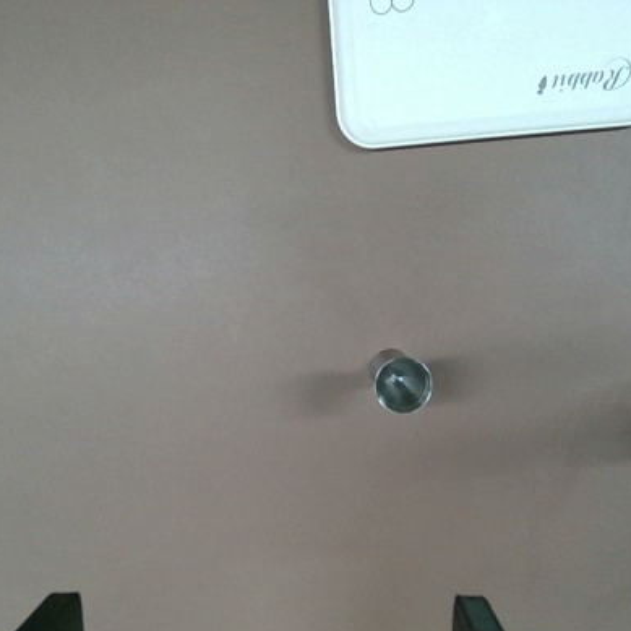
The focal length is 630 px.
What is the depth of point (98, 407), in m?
0.651
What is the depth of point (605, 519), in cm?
64.9
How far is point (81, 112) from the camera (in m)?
0.606
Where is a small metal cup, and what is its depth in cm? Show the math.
Pixel: (401, 377)
Endpoints: (375, 387), (428, 372)
Apparent span = √((428 - 375)² + (387 - 372)²) = 55 px
Physical span ≈ 4.6 cm
Depth = focal length · physical span / apparent span = 630 · 4.6 / 55 = 52.7 cm
